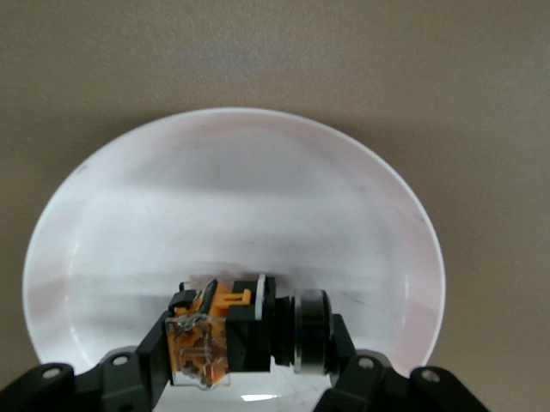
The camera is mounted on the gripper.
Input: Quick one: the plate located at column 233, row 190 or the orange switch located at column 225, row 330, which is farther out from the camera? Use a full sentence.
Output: Checking the orange switch located at column 225, row 330 against the plate located at column 233, row 190, the farther from the camera turns out to be the plate.
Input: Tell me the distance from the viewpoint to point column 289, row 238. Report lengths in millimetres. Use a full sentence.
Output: Point column 289, row 238 has a depth from the camera of 157 mm.
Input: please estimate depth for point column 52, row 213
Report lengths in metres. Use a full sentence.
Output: The range from the camera to point column 52, row 213 is 0.128 m.
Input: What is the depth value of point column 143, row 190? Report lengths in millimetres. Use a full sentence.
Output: Point column 143, row 190 appears at a camera distance of 145 mm.
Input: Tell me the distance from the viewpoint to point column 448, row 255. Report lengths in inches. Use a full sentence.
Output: The estimated depth of point column 448, row 255 from the camera is 6.6 in.
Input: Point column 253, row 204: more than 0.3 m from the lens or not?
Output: no
